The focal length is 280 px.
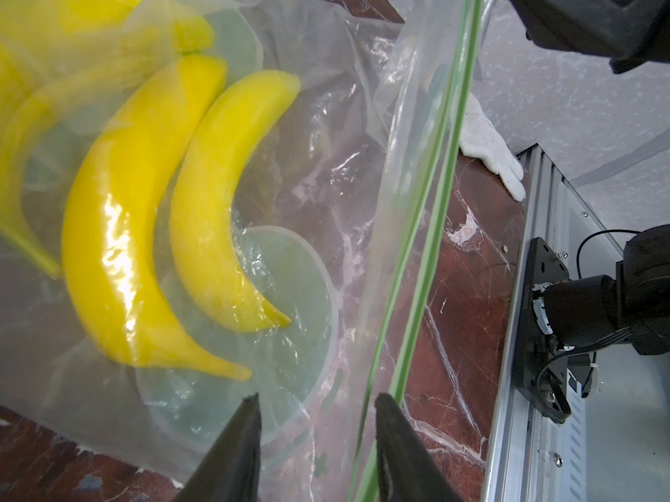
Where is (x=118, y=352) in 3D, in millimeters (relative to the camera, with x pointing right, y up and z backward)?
(-87, -38, -108)

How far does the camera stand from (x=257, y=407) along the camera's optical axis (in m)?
0.089

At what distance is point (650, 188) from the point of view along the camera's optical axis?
0.489m

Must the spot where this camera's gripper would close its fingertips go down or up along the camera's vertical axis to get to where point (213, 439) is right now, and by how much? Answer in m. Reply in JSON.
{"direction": "down", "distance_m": 0.040}

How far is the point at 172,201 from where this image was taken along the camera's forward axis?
126mm

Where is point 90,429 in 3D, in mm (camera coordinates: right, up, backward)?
(-110, -75, -120)

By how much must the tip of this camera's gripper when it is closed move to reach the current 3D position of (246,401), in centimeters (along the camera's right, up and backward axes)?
(-2.3, 0.5, 0.7)

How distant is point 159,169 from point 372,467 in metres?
0.163

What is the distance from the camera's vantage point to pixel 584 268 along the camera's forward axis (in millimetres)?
449

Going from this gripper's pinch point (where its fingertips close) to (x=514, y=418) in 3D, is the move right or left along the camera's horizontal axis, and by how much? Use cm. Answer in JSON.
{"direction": "right", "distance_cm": 17.0}

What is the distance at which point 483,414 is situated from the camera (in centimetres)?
25.2

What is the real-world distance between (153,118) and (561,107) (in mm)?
586

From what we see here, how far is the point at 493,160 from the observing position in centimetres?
38.8

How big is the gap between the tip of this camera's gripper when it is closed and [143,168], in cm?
10.9

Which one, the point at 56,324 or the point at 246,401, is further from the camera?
the point at 56,324

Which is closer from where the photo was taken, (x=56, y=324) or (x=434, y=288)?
(x=56, y=324)

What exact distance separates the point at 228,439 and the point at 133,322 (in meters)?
0.065

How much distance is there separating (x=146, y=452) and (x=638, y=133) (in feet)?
2.234

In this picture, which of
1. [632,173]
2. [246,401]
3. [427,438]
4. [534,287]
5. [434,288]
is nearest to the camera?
[246,401]

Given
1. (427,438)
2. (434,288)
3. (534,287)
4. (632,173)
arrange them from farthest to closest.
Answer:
(632,173), (534,287), (434,288), (427,438)

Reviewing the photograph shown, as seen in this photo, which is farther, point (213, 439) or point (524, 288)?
point (524, 288)

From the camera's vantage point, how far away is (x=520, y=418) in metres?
0.275

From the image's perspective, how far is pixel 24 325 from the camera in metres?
0.118

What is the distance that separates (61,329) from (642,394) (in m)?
0.650

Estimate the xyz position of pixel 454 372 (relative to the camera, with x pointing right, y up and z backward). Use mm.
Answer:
(101, -97, -249)

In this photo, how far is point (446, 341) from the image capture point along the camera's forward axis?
0.839ft

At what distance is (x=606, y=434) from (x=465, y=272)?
24.9 cm
